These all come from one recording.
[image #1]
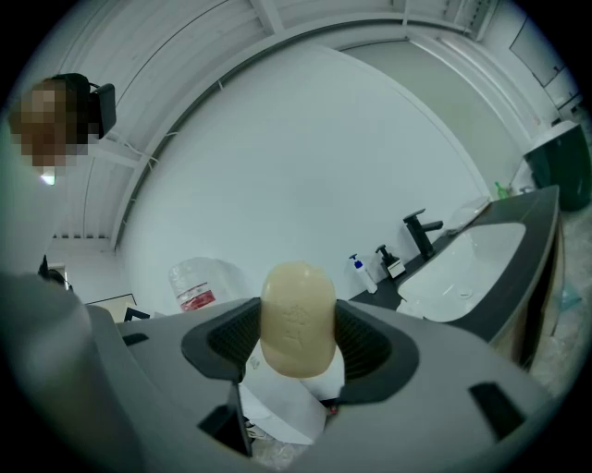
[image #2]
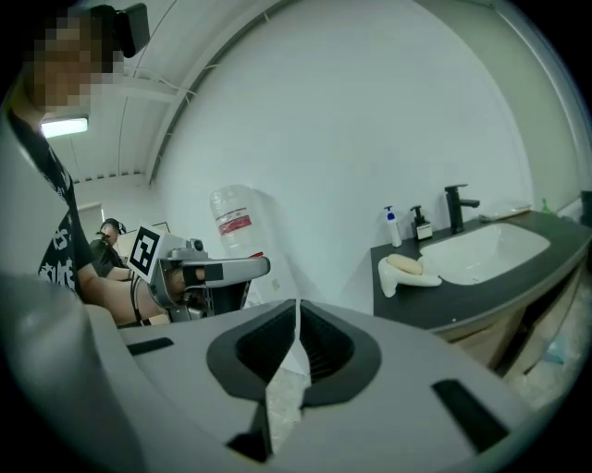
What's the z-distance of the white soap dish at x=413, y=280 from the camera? 24.4 cm.
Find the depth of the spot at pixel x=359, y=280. 67.4 cm.
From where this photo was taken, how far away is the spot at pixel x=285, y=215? 76.5 cm.
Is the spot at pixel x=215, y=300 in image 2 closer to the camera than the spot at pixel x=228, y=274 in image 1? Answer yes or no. Yes.
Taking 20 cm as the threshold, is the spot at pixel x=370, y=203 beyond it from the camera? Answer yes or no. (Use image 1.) Yes.
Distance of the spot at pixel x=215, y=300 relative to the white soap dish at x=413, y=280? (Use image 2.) 37.4 cm.
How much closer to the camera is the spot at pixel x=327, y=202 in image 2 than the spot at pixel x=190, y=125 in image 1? 26.2 cm.
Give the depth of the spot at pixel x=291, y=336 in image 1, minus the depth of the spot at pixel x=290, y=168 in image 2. -59.2 cm.
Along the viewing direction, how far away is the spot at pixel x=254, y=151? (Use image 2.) 75.3 cm.
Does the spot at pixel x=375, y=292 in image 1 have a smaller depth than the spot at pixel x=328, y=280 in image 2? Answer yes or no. Yes.
